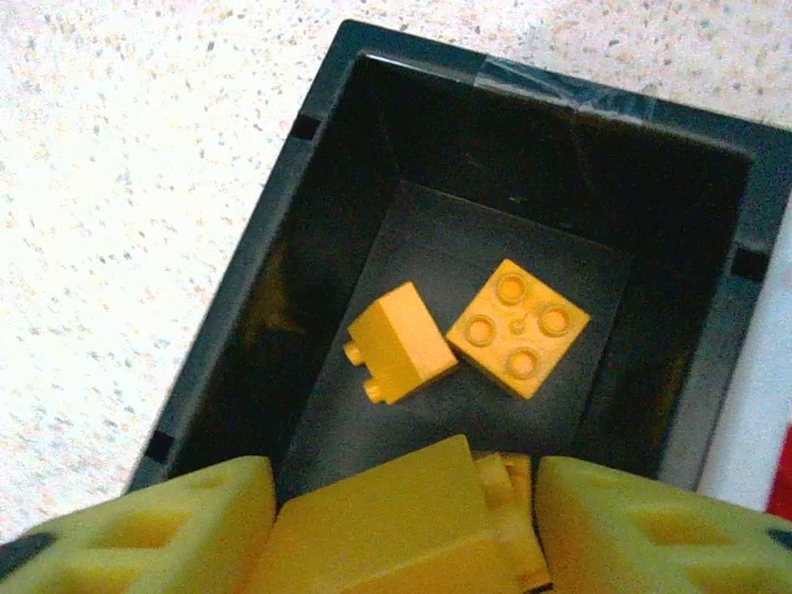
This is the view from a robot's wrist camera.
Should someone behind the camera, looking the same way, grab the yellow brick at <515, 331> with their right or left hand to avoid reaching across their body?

right

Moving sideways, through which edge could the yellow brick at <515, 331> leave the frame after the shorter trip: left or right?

right

